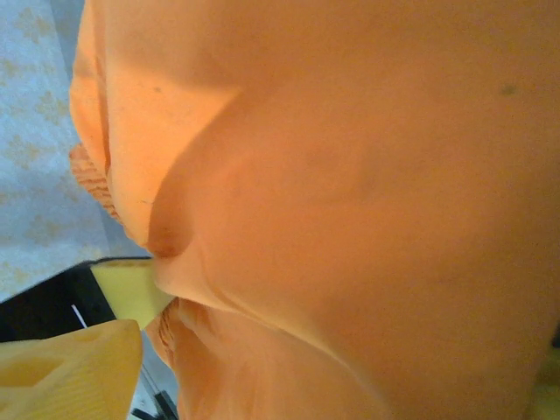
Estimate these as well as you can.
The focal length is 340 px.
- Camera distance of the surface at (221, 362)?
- Around 0.149m.
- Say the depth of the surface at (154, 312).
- Around 0.224m.
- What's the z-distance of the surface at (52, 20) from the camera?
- Around 0.609m.
